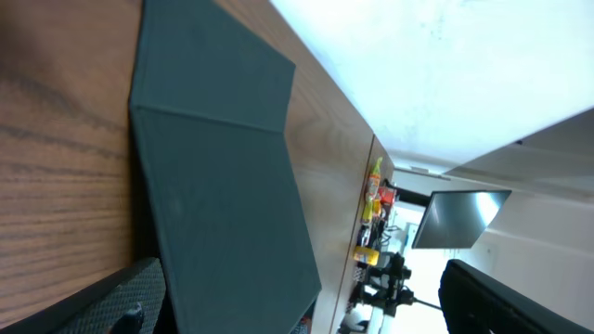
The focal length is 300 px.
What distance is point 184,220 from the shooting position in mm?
175

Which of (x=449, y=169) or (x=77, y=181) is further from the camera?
(x=449, y=169)

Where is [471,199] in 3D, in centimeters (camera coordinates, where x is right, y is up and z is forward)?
(88.9, -17.0, 155.5)

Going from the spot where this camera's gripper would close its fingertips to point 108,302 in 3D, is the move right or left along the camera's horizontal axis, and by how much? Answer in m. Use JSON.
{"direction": "left", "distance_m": 0.043}

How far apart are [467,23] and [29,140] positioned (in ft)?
1.087

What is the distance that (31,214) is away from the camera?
0.130 m

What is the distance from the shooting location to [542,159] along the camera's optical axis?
5.368 feet

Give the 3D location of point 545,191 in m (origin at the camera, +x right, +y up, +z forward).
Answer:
(1.567, -0.156, 1.902)

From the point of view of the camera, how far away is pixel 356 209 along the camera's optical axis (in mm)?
1019

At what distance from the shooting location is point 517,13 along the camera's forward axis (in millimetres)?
248

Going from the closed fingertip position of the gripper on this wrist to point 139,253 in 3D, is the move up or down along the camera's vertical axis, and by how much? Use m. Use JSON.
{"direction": "down", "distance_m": 0.021}

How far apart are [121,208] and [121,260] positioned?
3.3 cm

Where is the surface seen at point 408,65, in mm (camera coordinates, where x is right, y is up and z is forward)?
(146, 136, 402)

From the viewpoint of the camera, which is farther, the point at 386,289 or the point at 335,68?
the point at 386,289

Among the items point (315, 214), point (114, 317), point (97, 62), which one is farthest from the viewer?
point (315, 214)

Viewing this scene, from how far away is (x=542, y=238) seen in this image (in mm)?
2810

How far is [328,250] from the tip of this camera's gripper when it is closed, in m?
0.663

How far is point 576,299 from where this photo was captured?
270.4cm

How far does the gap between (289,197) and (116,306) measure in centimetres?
25.5

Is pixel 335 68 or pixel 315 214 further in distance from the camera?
pixel 315 214

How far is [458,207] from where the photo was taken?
1602 millimetres

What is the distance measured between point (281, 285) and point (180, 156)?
0.142 m

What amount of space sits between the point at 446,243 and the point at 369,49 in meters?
1.845

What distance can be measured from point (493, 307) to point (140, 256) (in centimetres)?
19.2

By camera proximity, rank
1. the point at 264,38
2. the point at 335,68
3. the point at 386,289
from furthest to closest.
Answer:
the point at 386,289, the point at 335,68, the point at 264,38

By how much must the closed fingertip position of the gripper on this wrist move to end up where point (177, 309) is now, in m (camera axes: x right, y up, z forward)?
(-0.063, -0.041, 0.061)

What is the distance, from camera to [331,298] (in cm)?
93.7
